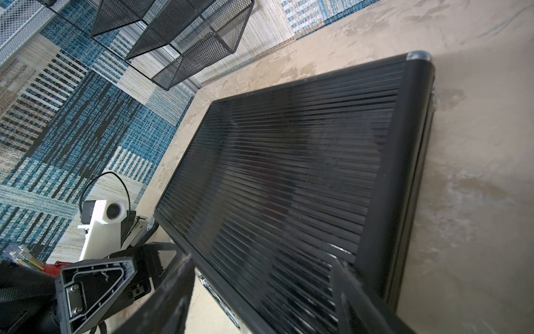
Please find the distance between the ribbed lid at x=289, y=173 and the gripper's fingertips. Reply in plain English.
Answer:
Distance from the fingertips to the ribbed lid at x=289, y=173: 3.4 inches.
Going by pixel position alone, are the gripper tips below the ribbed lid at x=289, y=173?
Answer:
Yes.
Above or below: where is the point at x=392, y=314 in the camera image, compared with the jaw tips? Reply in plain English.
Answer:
The point at x=392, y=314 appears below the jaw tips in the camera image.
